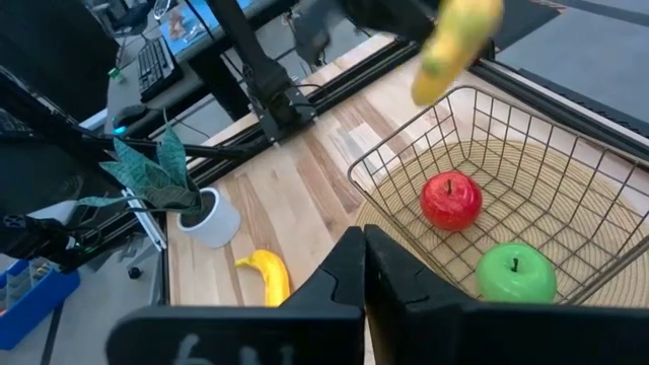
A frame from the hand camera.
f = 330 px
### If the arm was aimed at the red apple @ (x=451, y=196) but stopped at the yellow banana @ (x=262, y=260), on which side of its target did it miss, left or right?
Left.

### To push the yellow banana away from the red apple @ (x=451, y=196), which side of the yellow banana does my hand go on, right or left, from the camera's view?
Right.

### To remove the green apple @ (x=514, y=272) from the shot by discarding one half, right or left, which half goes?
Right.

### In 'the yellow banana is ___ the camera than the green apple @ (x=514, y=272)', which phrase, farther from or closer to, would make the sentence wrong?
Closer to.

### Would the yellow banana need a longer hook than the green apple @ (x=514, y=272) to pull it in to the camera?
Yes.

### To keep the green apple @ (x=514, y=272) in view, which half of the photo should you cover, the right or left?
Left.

